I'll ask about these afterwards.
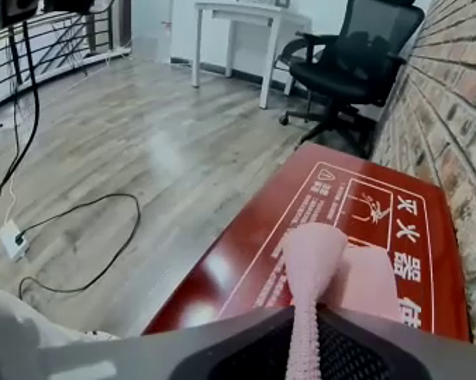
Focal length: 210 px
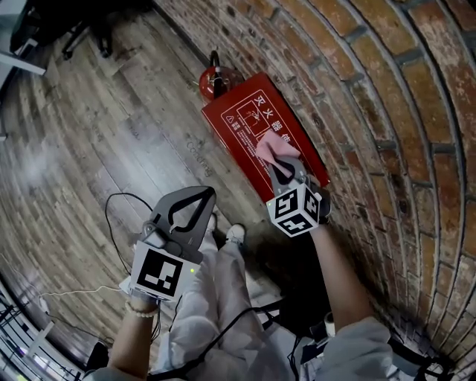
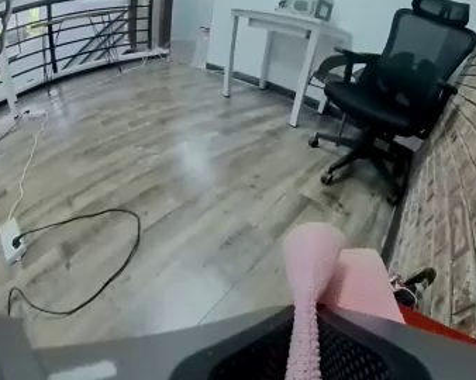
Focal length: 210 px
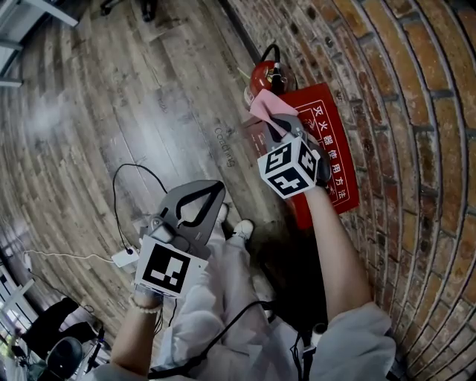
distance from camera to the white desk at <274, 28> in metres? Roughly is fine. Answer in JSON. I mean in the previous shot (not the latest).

{"result_m": 1.38}

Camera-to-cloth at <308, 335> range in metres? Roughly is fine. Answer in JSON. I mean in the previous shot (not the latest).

{"result_m": 0.08}

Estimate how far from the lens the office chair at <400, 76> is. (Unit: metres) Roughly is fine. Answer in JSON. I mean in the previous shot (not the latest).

{"result_m": 0.95}

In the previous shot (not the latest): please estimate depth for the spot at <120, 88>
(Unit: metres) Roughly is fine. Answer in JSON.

{"result_m": 2.12}

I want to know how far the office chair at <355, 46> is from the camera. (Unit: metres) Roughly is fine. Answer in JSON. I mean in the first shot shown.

{"result_m": 1.15}

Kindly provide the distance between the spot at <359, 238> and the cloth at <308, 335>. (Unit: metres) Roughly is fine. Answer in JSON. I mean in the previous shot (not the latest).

{"result_m": 0.87}

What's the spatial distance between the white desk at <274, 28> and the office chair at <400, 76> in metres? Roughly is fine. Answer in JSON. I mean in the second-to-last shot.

{"result_m": 0.97}

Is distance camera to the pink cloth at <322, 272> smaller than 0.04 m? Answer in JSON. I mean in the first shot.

{"result": false}

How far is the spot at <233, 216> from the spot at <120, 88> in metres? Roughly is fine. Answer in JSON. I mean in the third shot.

{"result_m": 2.09}

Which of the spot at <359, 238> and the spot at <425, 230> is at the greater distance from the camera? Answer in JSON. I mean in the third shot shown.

{"result": "spot at <359, 238>"}

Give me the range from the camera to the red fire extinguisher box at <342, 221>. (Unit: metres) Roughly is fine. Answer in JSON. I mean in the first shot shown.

{"result_m": 0.15}

